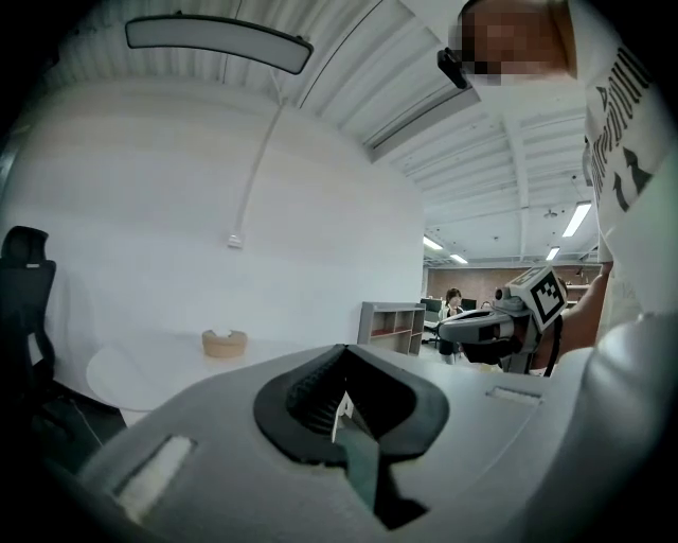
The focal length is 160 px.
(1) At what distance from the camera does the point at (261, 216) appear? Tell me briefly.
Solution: Along the camera's viewing axis, the point at (261, 216) is 917 mm out.
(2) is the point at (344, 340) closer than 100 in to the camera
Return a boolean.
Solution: true
